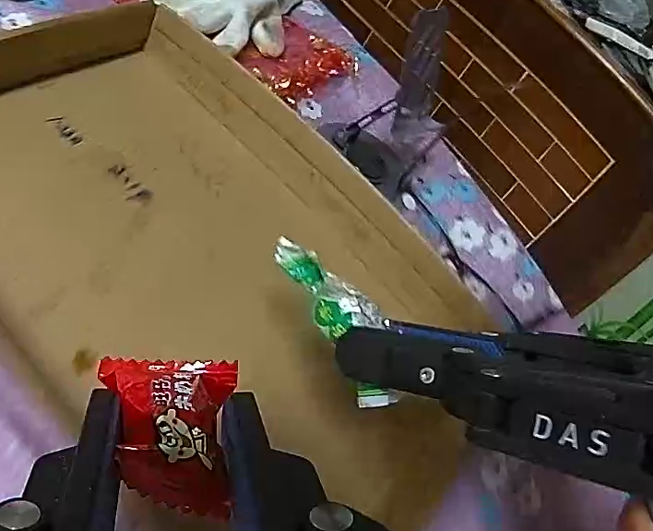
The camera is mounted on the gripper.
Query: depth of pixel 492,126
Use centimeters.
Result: approximately 95.6 cm
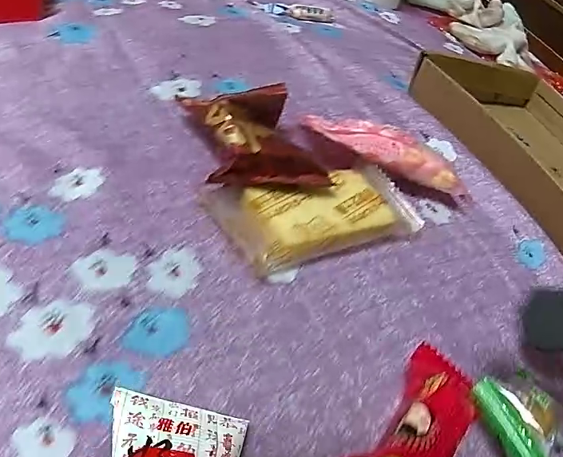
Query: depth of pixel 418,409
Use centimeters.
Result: approximately 13.9 cm
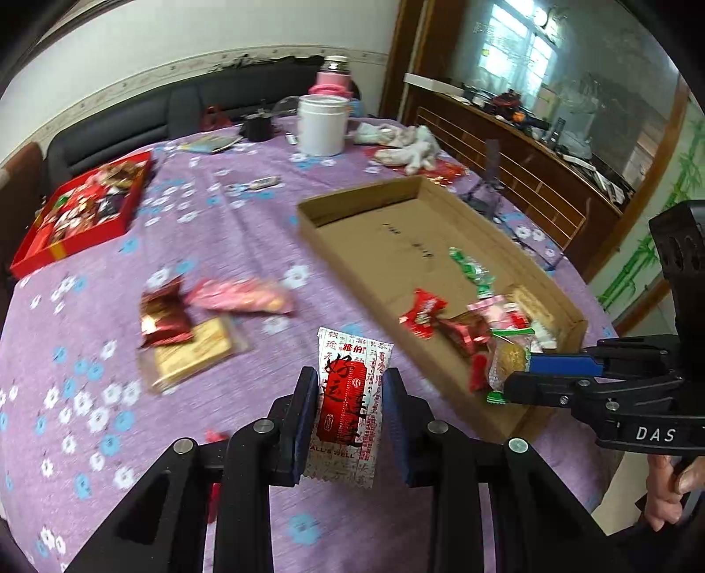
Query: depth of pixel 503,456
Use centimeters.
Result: approximately 6.2 cm
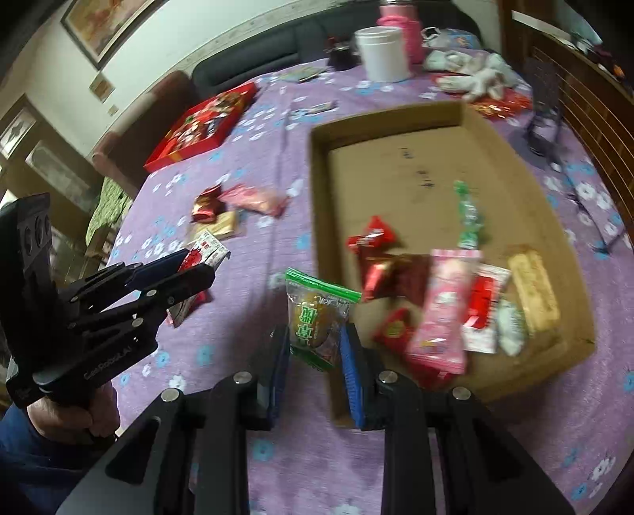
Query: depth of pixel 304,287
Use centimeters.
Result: approximately 11.8 cm
